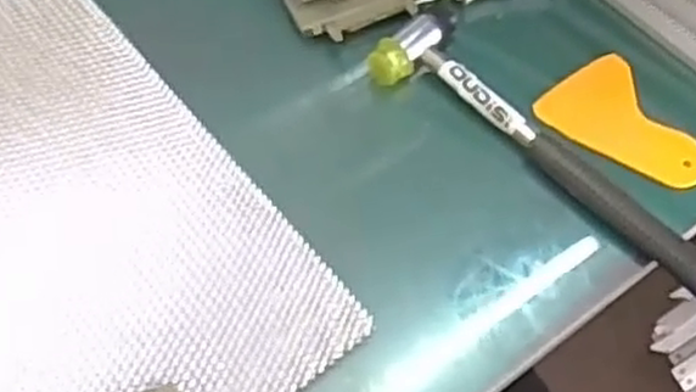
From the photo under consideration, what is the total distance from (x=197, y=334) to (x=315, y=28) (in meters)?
0.198

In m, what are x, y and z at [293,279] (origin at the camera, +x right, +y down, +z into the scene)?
(-0.027, 0.044, 0.484)

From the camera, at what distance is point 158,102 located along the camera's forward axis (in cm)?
53.6

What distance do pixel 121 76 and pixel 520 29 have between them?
29.2cm

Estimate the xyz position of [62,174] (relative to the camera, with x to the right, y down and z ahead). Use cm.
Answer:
(-15.5, -1.2, 52.0)

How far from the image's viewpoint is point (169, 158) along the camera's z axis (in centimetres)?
51.8

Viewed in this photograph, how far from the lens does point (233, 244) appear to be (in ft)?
1.627

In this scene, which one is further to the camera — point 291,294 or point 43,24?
point 43,24

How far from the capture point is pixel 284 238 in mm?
496

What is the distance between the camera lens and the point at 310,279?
484mm

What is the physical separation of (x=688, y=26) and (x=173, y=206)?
0.337m

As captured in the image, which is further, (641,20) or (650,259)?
(641,20)

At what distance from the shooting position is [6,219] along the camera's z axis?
1.673 feet

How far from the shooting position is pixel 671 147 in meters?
0.522

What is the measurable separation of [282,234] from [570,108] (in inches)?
7.58

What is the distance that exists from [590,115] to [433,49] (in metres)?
0.105

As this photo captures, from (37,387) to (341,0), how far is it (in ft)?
0.898

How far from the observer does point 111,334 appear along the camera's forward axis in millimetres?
479

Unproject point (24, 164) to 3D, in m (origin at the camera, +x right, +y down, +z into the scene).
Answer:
(-0.176, -0.018, 0.524)

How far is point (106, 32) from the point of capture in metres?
0.562

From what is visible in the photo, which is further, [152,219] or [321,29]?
[321,29]
